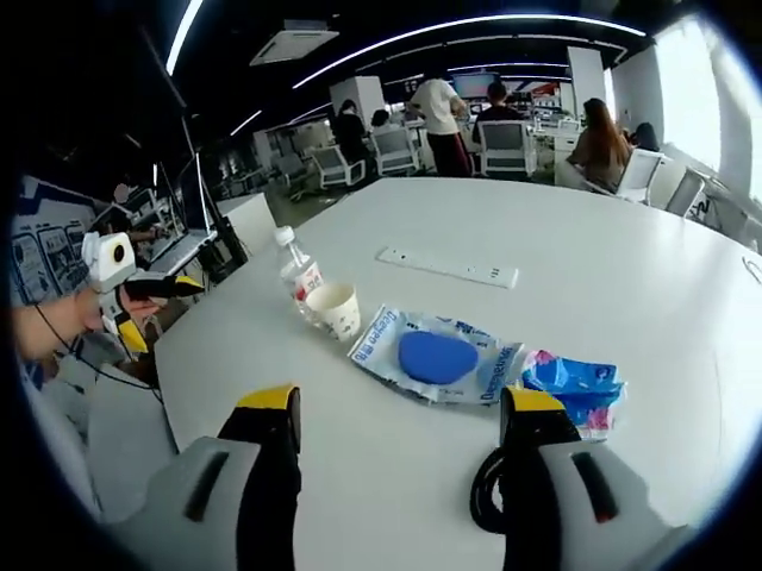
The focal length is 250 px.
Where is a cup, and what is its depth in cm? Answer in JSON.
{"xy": [326, 300], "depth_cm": 37.2}
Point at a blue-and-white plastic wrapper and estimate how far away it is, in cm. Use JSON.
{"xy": [374, 351], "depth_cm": 34.5}
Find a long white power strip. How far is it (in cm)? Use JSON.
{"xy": [498, 276], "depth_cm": 42.9}
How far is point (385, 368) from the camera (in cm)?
32.0
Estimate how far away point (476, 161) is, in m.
2.295
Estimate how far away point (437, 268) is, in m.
0.486
